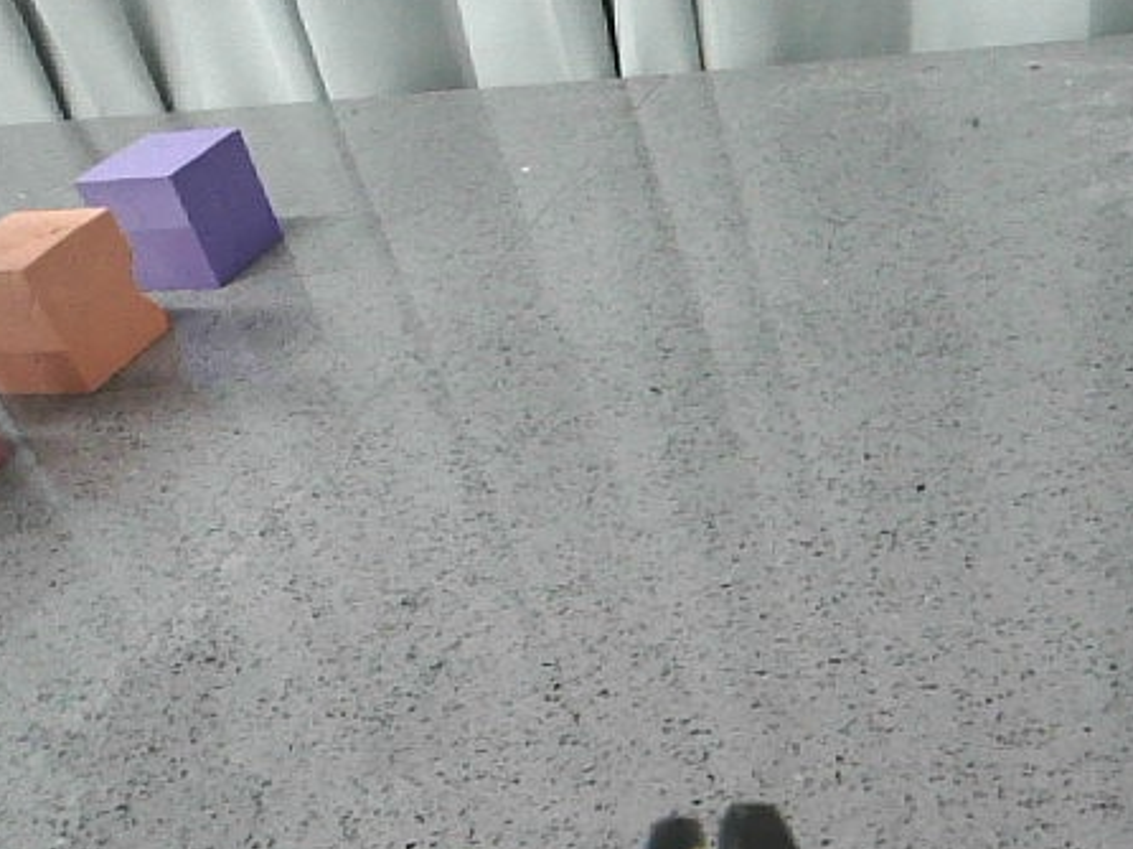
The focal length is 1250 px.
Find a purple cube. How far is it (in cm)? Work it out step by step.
Pixel: (186, 194)
Endpoints: (144, 138), (231, 275)
Apparent size = sqrt((231 - 144)^2 + (275 - 138)^2) = 162 px
True size ≈ 8.2 cm
Depth = focal length * true size / apparent size = 1250 * 8.2 / 162 = 63.3 cm
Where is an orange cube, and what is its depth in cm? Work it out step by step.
Pixel: (39, 291)
Endpoints: (1, 219), (102, 383)
Apparent size = sqrt((102 - 1)^2 + (383 - 219)^2) = 193 px
True size ≈ 9.0 cm
Depth = focal length * true size / apparent size = 1250 * 9.0 / 193 = 58.3 cm
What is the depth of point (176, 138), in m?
0.644
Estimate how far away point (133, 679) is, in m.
0.400
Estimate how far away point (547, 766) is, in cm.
33.7
